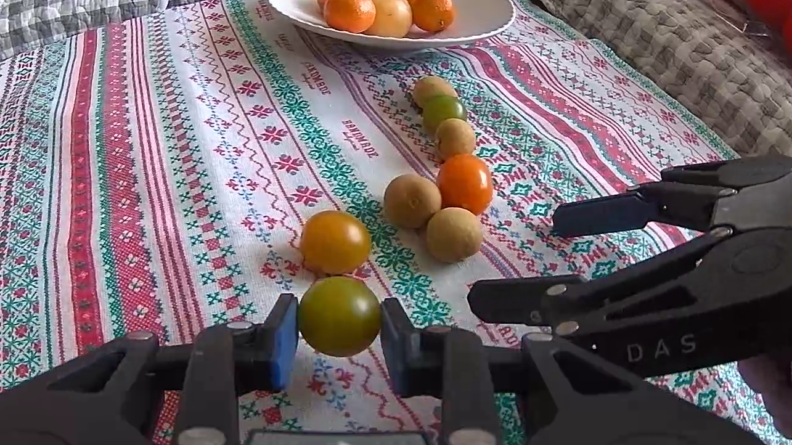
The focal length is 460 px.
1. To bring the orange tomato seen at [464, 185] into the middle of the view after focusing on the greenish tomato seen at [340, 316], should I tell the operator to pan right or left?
Right
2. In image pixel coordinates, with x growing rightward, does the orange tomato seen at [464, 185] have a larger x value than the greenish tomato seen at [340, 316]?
Yes
